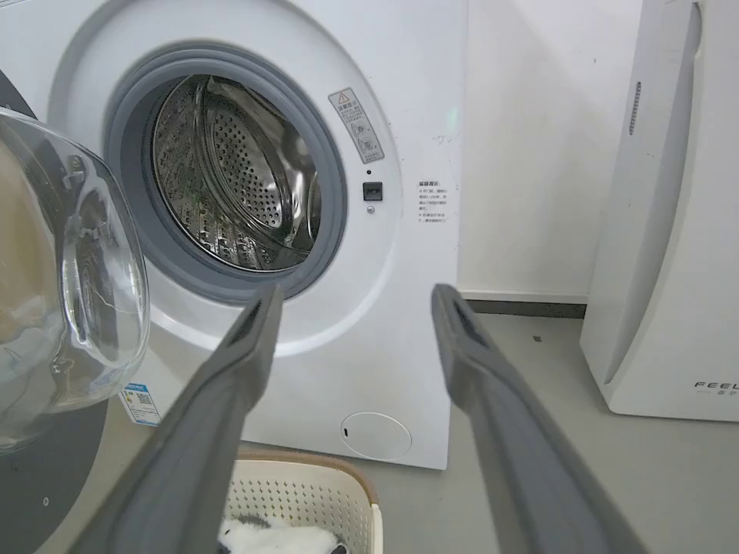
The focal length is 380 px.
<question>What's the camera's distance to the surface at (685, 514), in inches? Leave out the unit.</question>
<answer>21.8</answer>
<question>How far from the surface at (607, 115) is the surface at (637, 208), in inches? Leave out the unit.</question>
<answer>11.1</answer>
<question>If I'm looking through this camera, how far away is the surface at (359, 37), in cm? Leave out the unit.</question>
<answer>35.2</answer>
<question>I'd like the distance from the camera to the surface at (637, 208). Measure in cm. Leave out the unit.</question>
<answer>60.2</answer>
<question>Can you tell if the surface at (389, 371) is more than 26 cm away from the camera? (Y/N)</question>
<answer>Y</answer>
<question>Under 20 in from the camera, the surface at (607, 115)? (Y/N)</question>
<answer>N</answer>
